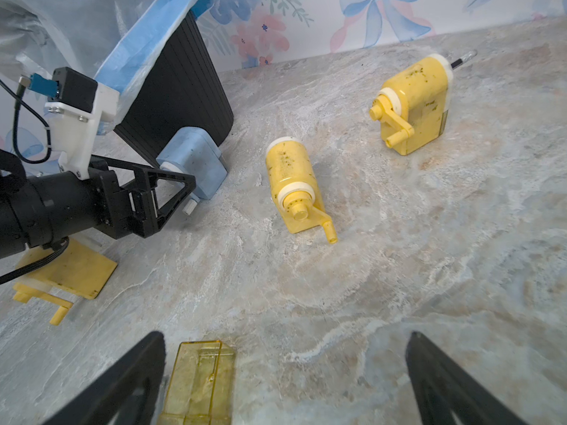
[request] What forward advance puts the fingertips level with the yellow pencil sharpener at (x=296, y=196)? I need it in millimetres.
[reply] Approximately 142mm
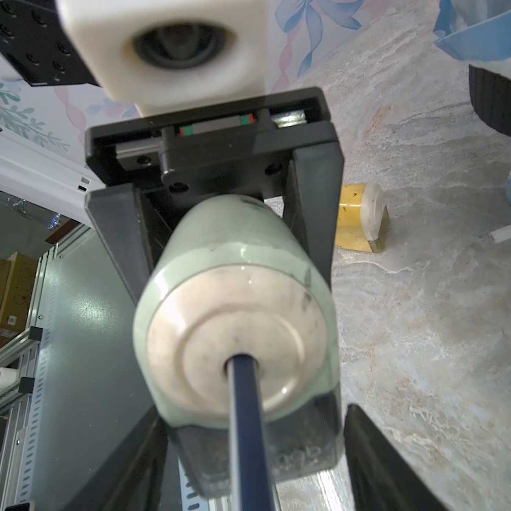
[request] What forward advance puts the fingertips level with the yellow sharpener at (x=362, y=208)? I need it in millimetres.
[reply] Approximately 220mm
